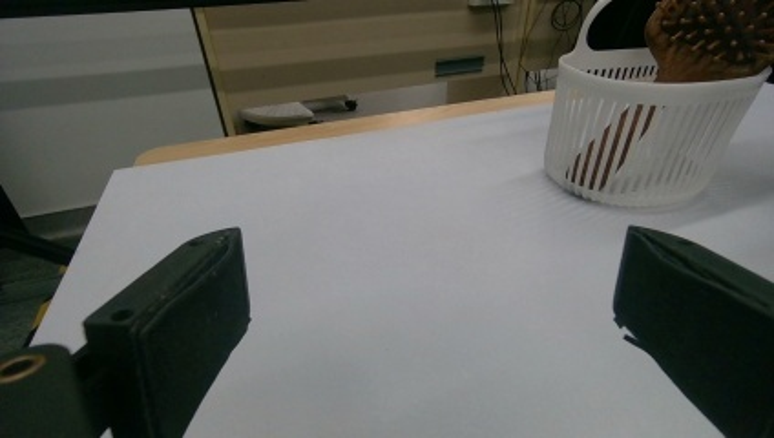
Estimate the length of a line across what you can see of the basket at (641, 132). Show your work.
Real size ≈ 12.4 cm
Edge pixels: (557, 83), (722, 153)
Size in the image = √((722 − 557)² + (153 − 83)²) = 179 px
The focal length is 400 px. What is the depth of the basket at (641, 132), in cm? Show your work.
Distance = focal length × real size / size in the image = 400 × 12.4 / 179 = 27.7 cm
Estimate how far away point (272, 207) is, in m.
0.310
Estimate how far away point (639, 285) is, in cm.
8.2
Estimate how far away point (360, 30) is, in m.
1.346
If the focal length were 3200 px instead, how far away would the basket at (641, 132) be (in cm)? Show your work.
Distance = focal length × real size / size in the image = 3200 × 12.4 / 179 = 221.7 cm
